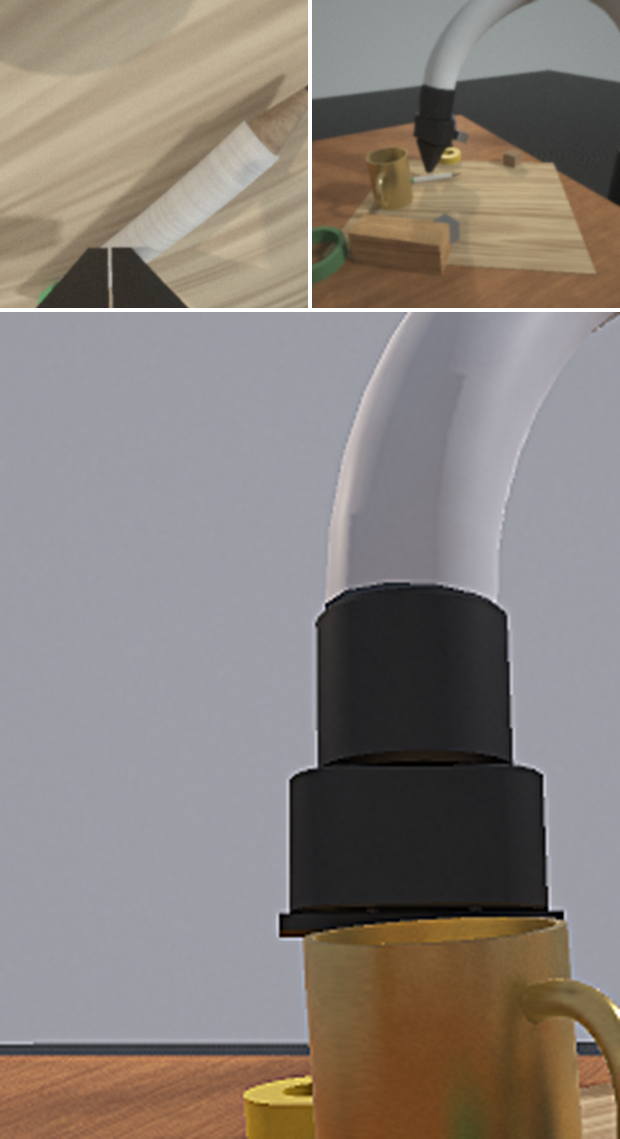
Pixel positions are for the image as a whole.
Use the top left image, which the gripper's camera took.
Prompt: how far away is point column 51, row 78 from the camera in this shot
[centimeters]
Response: 7.0cm

Prompt: Would the marker at column 213, row 179 be more than 6cm from the camera in this shot?
Response: yep

Prompt: How far does the camera sit from point column 62, row 199, in centimeters?
Response: 9.1cm

